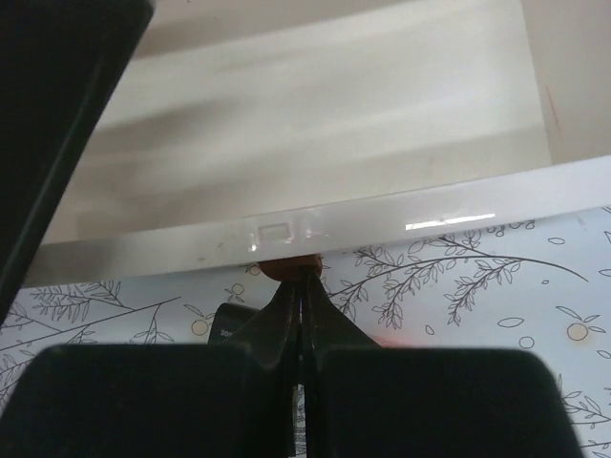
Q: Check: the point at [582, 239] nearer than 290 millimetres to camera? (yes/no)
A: Yes
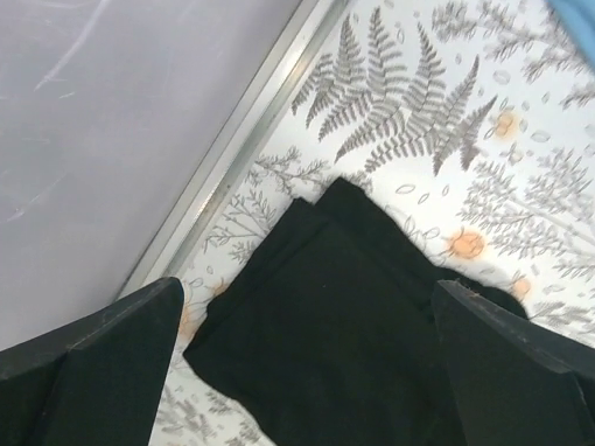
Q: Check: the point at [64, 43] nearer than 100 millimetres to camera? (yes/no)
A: No
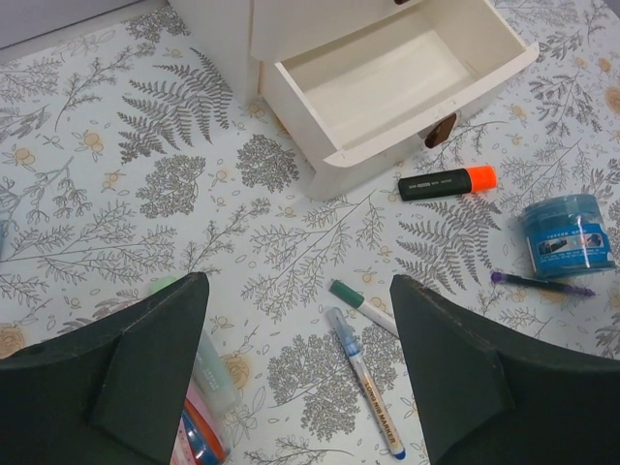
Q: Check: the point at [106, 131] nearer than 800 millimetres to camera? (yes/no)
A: Yes
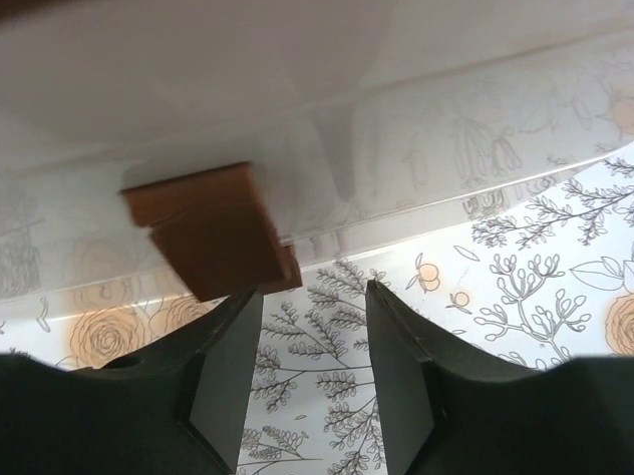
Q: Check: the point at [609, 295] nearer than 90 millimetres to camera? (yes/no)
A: No
